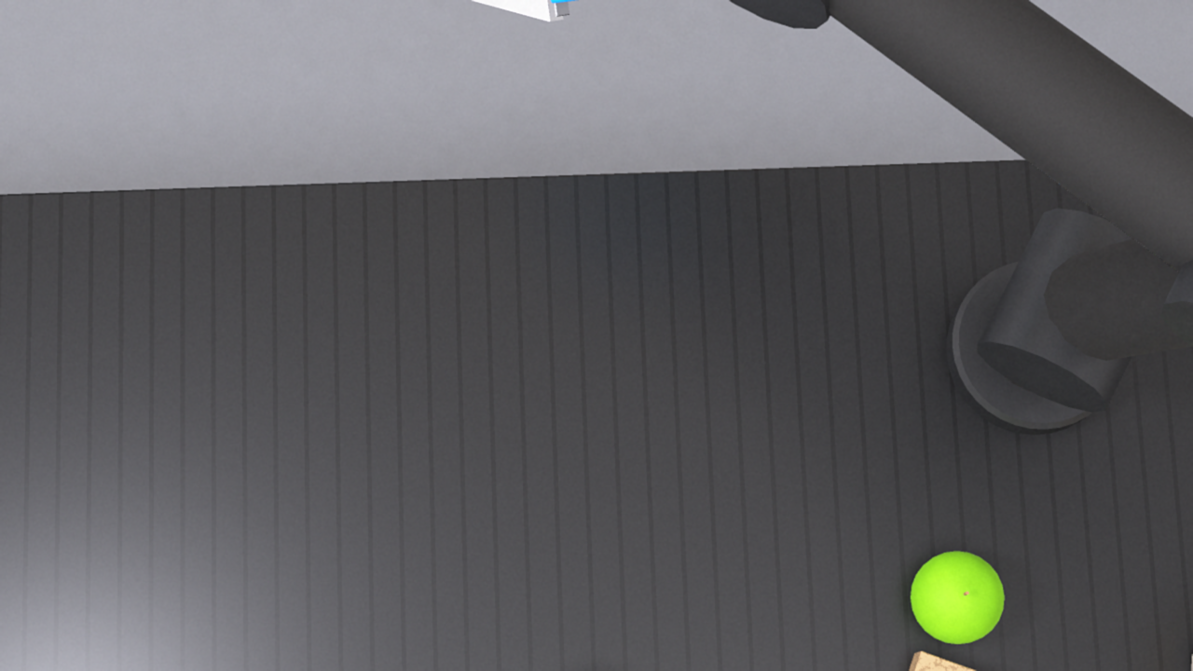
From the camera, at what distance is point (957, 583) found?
5.066ft

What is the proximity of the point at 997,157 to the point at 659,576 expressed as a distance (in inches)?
44.26

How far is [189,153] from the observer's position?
2.559m

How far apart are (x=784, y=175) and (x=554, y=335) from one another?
0.217m

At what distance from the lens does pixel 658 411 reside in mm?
1628

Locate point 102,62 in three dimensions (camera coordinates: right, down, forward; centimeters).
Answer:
(-58.9, -32.5, 258.0)

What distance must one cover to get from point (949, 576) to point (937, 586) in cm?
1.1

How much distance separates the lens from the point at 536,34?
2.592 metres

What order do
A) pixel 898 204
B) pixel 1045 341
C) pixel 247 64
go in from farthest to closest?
pixel 247 64, pixel 898 204, pixel 1045 341

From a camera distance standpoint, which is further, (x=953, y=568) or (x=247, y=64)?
(x=247, y=64)

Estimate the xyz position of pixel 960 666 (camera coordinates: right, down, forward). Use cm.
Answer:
(26.3, 23.9, 156.0)

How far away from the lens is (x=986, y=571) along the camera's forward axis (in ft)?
5.098

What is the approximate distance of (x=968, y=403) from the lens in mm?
1623

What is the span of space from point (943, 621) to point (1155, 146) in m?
0.458

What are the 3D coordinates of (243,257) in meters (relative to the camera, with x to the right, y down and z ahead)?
(-0.269, -0.059, 1.649)

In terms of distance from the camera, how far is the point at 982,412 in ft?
5.291

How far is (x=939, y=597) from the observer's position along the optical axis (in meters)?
1.545

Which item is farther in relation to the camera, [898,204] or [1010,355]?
[898,204]

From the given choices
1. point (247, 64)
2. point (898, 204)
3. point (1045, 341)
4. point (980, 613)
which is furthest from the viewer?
point (247, 64)

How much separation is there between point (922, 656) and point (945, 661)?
17mm

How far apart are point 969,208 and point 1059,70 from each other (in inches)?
17.03

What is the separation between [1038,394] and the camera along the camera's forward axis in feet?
5.015
